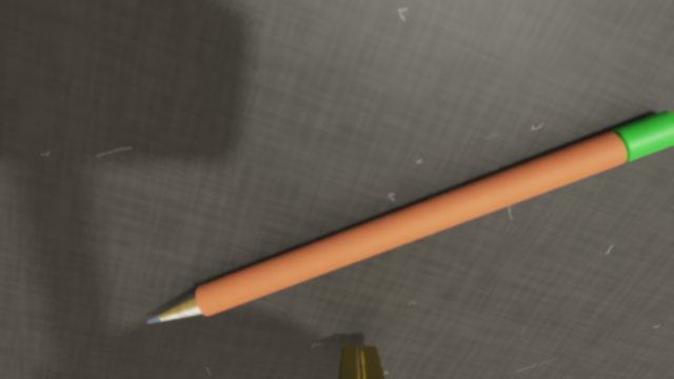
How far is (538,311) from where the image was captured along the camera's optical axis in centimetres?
12.7

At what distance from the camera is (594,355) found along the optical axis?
5.39 inches

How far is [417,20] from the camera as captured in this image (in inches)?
3.53

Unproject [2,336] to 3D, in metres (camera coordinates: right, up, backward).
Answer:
(-0.092, -0.041, -0.119)

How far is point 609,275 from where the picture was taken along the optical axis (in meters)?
0.123

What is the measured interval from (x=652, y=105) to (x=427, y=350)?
88 millimetres

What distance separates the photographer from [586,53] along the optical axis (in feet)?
0.311

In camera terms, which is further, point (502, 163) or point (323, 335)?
point (323, 335)

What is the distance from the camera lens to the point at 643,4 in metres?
0.091

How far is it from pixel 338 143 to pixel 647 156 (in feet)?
0.252

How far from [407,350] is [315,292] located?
36mm

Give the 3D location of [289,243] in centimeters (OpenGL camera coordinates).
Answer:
(-1.2, -1.4, -11.2)

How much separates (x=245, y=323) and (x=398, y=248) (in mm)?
48

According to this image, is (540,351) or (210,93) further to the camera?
(540,351)

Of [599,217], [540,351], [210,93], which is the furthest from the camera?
[540,351]

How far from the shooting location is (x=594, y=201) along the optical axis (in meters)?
0.112

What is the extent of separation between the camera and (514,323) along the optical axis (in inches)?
5.08

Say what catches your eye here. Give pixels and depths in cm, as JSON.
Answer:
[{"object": "pen", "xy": [430, 216], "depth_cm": 10.2}]
